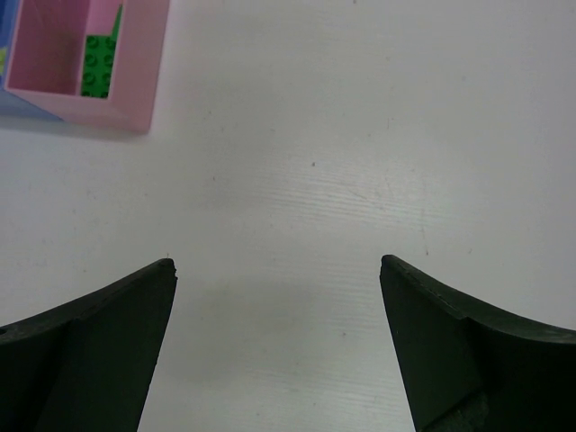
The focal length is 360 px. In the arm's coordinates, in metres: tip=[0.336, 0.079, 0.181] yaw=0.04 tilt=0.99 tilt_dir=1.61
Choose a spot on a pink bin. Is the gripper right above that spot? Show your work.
Pink bin: at (52, 27)
Where the gripper would land: (284, 261)
Error right in the image ~ -0.178 m
Error up in the image ~ 0.183 m
Image right, in the arm's axes = (cos(yaw), sin(yaw)) = (cos(0.04), sin(0.04)) = (0.999, 0.040)
Image up, in the arm's axes = (-sin(yaw), cos(yaw)) = (-0.040, 0.999)
Move = error right * image right + error up * image up = -0.178 * (0.999, 0.040) + 0.183 * (-0.040, 0.999) = (-0.185, 0.176) m
Goal = tip + move = (0.336, 0.079) + (-0.185, 0.176) = (0.151, 0.255) m
Length of the move = sqrt((-0.185)**2 + 0.176**2) = 0.255 m
Lined up (within 0.02 m)? 0.255 >= 0.02, so no
